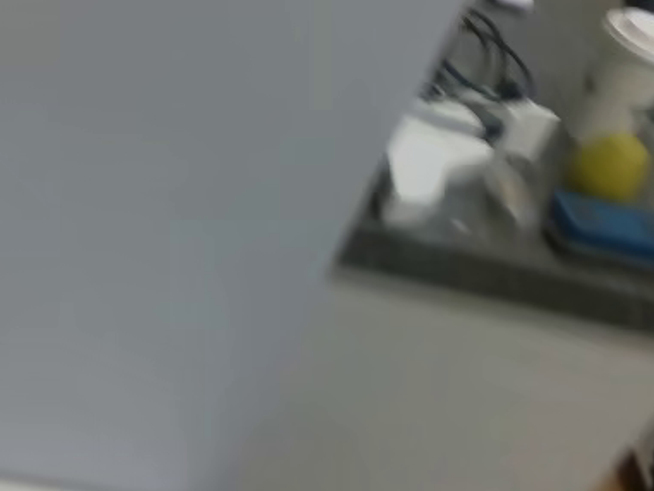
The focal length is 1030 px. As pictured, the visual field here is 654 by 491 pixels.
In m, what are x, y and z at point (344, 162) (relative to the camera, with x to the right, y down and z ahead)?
(0.009, -0.045, 0.555)

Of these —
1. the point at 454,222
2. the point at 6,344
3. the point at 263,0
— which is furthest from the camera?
the point at 454,222

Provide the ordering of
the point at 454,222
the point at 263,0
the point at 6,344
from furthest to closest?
the point at 454,222 → the point at 6,344 → the point at 263,0

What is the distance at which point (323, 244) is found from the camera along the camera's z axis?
1.931 feet

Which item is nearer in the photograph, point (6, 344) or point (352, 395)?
point (6, 344)

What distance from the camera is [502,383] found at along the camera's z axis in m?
0.816

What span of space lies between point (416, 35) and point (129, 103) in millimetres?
147

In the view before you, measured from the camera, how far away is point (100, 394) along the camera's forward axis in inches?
25.08

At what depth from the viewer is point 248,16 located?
48.9 centimetres

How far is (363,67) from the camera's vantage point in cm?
51.8

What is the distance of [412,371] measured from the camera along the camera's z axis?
0.793m

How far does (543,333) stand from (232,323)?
0.278 meters

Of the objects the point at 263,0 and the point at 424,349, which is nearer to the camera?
the point at 263,0

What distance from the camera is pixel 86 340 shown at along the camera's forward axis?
0.607m

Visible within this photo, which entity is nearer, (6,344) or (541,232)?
(6,344)

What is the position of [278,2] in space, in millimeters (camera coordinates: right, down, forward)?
(-23, -115, 487)

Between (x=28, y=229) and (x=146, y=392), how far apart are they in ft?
0.474

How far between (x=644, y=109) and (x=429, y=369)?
29.2 cm

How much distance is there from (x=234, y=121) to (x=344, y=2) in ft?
0.273

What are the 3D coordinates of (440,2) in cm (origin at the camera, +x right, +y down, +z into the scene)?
(5.5, -11.8, 50.4)

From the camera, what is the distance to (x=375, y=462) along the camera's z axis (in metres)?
0.849

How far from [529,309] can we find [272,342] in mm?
229

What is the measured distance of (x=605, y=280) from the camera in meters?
0.779
